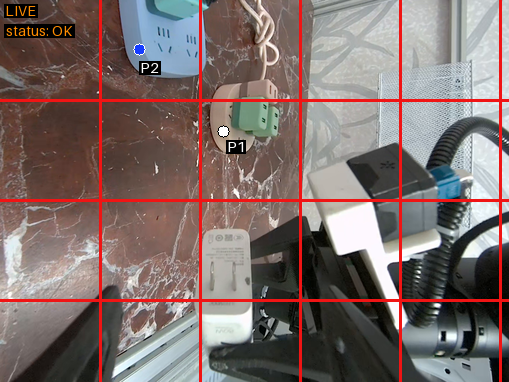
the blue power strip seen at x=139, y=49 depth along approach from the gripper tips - 19.5 cm
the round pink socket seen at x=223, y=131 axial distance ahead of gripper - 27.9 cm
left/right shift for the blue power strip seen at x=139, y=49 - 7.8 cm left
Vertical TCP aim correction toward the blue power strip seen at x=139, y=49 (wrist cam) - Up
